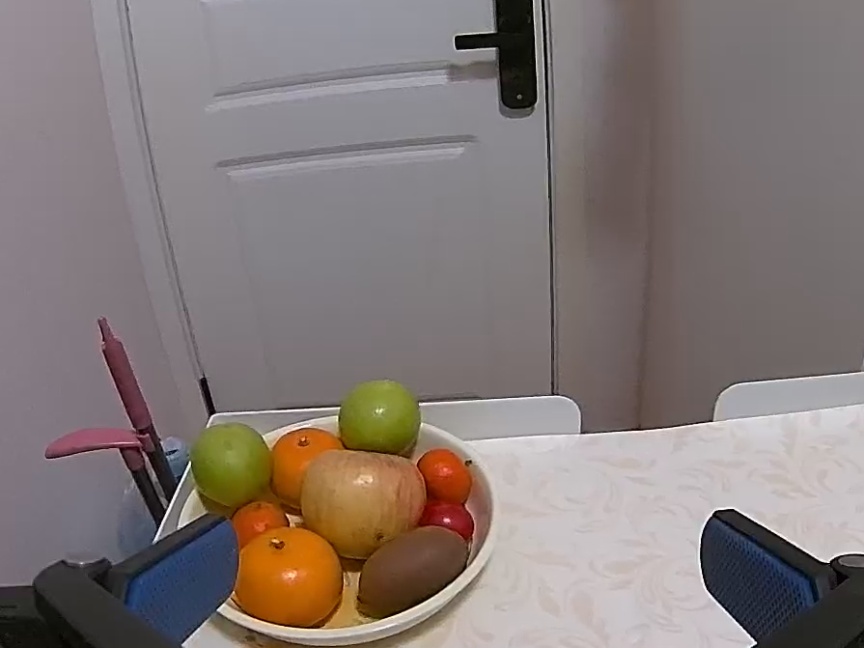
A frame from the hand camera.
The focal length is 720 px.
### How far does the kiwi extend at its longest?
6.5 cm

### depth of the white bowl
35.1 cm

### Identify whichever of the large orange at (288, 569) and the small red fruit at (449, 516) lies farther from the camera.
the small red fruit

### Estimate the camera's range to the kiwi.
37.8 cm

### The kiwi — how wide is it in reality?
3.8 cm

